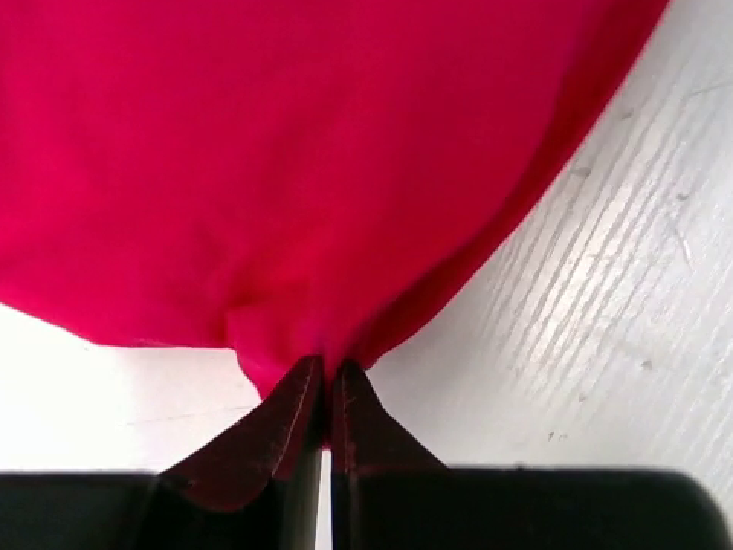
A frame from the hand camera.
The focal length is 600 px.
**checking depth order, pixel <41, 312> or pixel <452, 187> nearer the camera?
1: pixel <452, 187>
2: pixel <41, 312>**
1

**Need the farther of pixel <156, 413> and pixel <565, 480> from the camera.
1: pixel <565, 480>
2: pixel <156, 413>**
2

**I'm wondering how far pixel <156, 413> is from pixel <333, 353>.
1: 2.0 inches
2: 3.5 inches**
2

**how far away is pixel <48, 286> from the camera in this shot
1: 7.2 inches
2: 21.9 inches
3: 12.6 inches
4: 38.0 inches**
1

